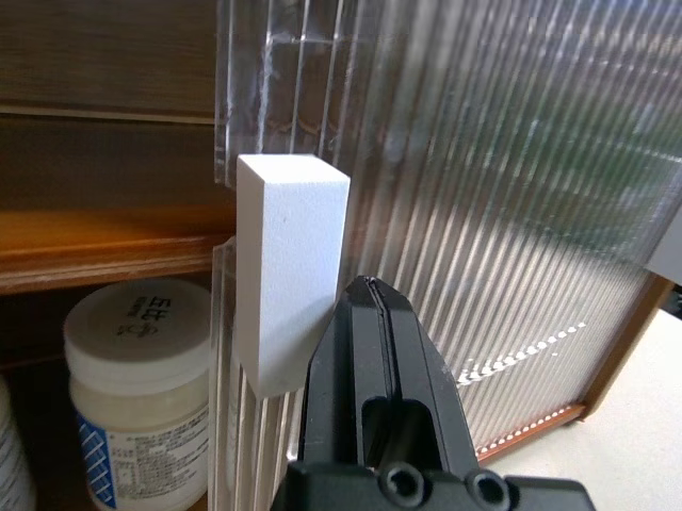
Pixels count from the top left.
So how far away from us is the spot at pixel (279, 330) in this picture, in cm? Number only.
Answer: 8.4
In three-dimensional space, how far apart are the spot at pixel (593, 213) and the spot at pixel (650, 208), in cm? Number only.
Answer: 5.1
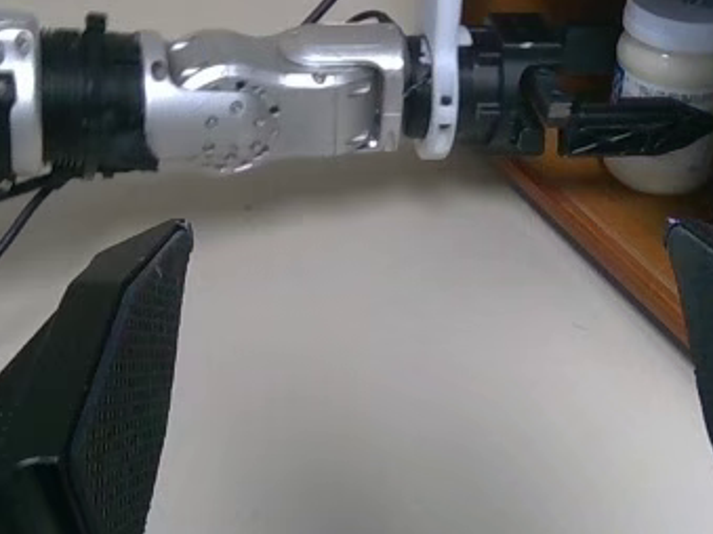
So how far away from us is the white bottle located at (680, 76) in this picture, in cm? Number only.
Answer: 31.6
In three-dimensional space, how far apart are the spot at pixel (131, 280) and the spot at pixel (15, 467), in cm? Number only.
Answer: 2.6
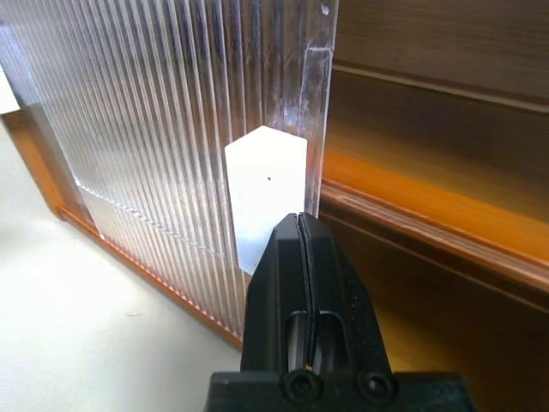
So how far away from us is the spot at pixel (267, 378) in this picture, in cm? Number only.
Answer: 5.8
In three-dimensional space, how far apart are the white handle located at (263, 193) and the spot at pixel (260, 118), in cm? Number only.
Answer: 2.5
